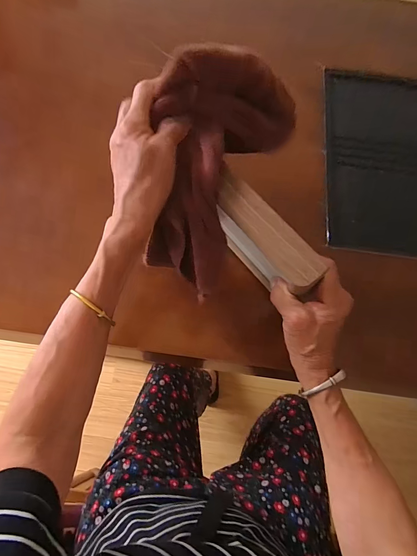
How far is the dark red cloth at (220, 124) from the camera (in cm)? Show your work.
Endpoints: (255, 54), (147, 265)
True span ≈ 23.9 cm
Apparent span = √((255 - 147)² + (265 - 54)²) = 237 px
Focal length ≈ 320 px
Distance = focal length · true span / apparent span = 320 · 23.9 / 237 = 32.3 cm
